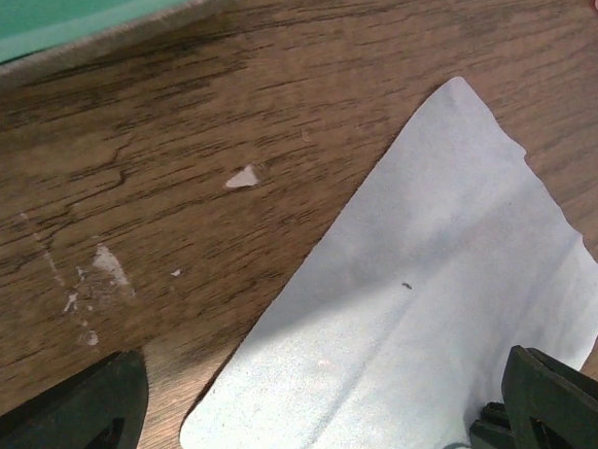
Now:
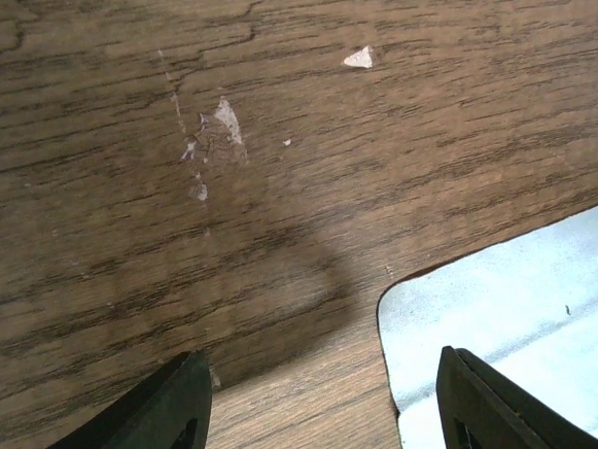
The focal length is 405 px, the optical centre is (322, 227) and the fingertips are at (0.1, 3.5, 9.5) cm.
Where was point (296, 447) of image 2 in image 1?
out of view
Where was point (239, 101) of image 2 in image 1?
[118, 244]
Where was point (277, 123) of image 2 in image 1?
[162, 257]
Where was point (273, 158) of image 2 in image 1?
[163, 290]
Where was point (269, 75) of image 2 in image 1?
[147, 214]
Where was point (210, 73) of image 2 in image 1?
[82, 224]
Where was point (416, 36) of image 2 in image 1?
[300, 145]
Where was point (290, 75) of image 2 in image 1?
[170, 209]
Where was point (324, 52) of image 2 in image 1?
[203, 179]
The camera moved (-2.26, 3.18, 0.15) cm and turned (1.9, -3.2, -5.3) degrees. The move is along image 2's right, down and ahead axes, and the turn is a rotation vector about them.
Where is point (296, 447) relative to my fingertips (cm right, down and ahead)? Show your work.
Match in image 1: out of view, so can't triangulate
Depth ≈ 11.4 cm
Right of the camera = (x - centre x) · depth / focal length = (296 - 322) · 11.4 / 405 = -0.7 cm
Down from the camera = (y - centre y) · depth / focal length = (447 - 227) · 11.4 / 405 = 6.2 cm
From the fingertips = (right, down, depth) - fingertips = (-0.7, 6.2, 11.4) - (0.1, 3.5, 9.5) = (-0.8, 2.7, 1.9) cm
If I closed now, would that point be between the fingertips? no
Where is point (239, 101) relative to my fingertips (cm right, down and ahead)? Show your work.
Match in image 1: (118, 244)
Lens distortion: small
Without the rotation = (118, 244) rotated by (-1.9, 3.2, 5.3) degrees = (144, 239)
Disparity in y = 239 - 101 = 138 px
Pixels from centre = 239 - 227 = 12 px
Depth = (focal length · move down - pixels from centre · move ahead) / disparity = (405 · 3.18 - 12 · 0.15) / 138 = (1287.9 - 1.8) / 138 = 1286.1 / 138 = 9.3 cm
Right of the camera = (x - centre x) · depth / focal length = (239 - 322) · 9.3 / 405 = -1.9 cm
Down from the camera = (y - centre y) · depth / focal length = (101 - 227) · 9.3 / 405 = -2.9 cm
From the fingertips = (right, down, depth) - fingertips = (-1.9, -2.9, 9.3) - (0.1, 3.5, 9.5) = (-2.0, -6.4, -0.2) cm
If I closed now, would that point be between the fingertips? no
